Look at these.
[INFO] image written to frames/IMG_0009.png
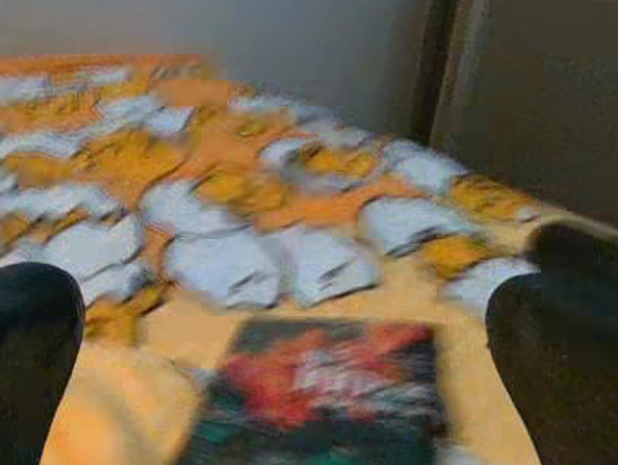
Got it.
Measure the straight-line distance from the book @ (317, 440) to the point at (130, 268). 0.252 metres
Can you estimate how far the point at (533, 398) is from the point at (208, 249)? 0.516 metres
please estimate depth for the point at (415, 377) 0.420 metres
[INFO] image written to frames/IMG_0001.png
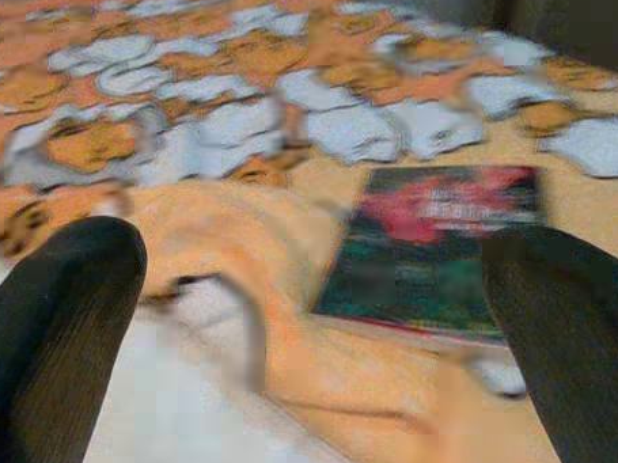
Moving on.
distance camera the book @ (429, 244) 0.391 metres
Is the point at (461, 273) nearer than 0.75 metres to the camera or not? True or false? true
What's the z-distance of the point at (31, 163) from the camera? 0.507 metres
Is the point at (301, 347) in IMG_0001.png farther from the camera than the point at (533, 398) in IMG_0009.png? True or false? true
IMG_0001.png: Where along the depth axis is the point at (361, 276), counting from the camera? 0.369 metres
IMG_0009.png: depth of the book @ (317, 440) 0.367 metres
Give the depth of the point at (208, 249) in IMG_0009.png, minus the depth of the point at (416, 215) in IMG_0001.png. 0.172 metres
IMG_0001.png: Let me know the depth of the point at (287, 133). 0.571 metres
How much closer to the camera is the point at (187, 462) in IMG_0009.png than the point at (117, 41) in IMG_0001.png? 0.474 metres
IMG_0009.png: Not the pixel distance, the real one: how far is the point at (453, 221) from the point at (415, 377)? 0.301 metres
